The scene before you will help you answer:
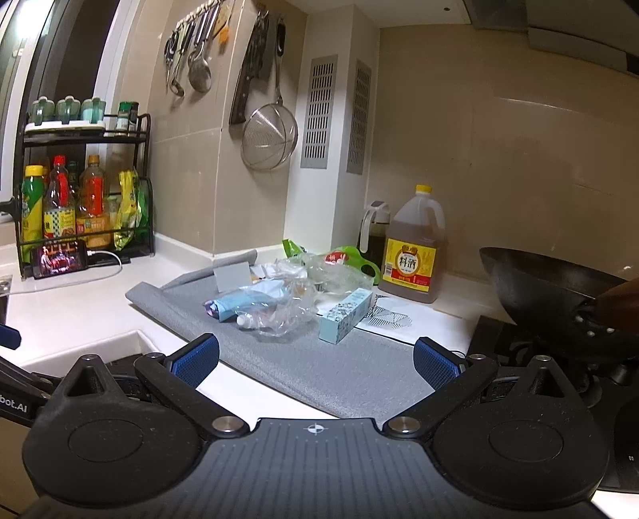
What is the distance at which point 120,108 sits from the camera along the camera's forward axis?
0.63m

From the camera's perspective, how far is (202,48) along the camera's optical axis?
1.719 ft

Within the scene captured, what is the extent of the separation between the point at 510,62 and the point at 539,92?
106 mm

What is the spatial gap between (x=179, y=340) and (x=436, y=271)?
517mm

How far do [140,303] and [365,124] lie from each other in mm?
654

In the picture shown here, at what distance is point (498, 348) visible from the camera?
0.39m

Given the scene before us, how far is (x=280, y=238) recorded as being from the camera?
0.78m

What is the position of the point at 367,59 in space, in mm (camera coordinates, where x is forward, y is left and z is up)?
(641, -131, 545)

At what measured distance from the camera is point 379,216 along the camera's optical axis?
68.7 centimetres

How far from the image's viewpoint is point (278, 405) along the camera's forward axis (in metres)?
0.29

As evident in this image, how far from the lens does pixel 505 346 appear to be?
0.39m

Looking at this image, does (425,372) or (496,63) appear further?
(496,63)

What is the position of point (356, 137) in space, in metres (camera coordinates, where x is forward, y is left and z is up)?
(0.687, -0.095, 0.320)

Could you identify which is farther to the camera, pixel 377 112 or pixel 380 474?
pixel 377 112

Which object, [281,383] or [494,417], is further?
[281,383]

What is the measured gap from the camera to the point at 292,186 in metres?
0.74

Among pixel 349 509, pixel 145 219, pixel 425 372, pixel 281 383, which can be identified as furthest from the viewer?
pixel 145 219

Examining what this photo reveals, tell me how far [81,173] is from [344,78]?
2.409 feet

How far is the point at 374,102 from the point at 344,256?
449 millimetres

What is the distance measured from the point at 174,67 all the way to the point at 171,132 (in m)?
0.20

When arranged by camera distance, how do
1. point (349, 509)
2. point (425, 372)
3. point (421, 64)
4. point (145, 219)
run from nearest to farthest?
point (349, 509) < point (425, 372) < point (421, 64) < point (145, 219)

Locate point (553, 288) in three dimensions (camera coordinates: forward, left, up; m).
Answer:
(0.242, -0.247, -0.023)

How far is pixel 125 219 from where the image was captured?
2.219ft
